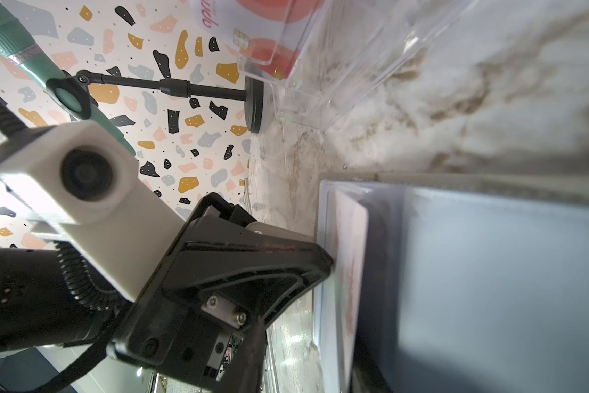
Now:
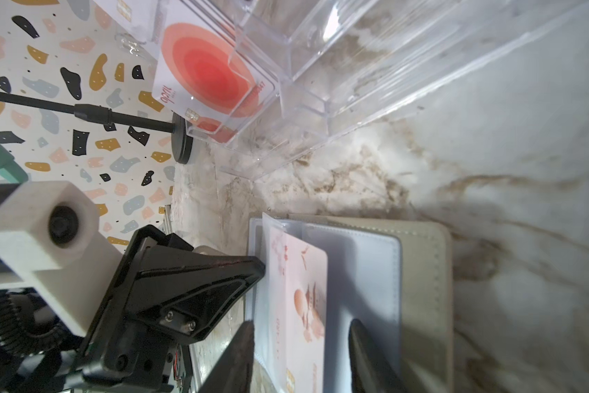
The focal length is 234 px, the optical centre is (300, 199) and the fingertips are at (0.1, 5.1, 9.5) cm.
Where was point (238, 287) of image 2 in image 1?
[294, 284]
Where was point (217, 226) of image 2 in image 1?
[285, 195]
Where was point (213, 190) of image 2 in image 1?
[281, 155]
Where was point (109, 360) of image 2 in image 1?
[135, 341]
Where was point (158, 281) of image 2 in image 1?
[200, 258]
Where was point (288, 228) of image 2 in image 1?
[372, 196]
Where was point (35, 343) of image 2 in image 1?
[102, 297]
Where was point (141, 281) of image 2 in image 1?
[185, 254]
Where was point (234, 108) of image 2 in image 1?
[288, 6]
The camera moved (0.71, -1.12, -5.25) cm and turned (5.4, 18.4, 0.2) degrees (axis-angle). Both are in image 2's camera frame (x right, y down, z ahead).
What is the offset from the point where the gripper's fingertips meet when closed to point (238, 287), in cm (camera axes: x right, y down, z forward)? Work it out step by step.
In image 1: (294, 284)
Lens distortion: small, but non-square pixels can throw off triangulation
Depth by eye ~ 15.9 cm
Right of the camera ~ -4.2 cm
Down from the camera ~ 5.6 cm
Offset = (right, down, depth) - fingertips = (-4.2, 5.6, 15.9) - (0.1, 5.1, 9.5) = (-4.3, 0.5, 6.4) cm
Would the fingertips close on that exact spot? no
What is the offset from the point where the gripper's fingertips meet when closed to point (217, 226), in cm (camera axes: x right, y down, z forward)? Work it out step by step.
In image 1: (285, 195)
Lens distortion: small
Corrected for the turn = (285, 195) rotated by (-5.4, -18.4, -0.2) degrees = (205, 218)
Parallax in x = 205 - 217 = -12 px
Pixels from centre = 205 - 300 = -95 px
Depth = (focal length * move right - pixels from centre * move ahead) / parallax = (234 * 0.71 - (-95) * (-5.25)) / (-12) = (166.14 - 498.75) / (-12) = -332.61 / (-12) = 27.7 cm
Right of the camera ~ -9.9 cm
Down from the camera ~ 2.9 cm
Offset = (right, down, depth) - fingertips = (-9.9, 2.9, 27.7) - (0.1, 5.1, 9.5) = (-10.0, -2.2, 18.2) cm
Would the fingertips close on that exact spot? no
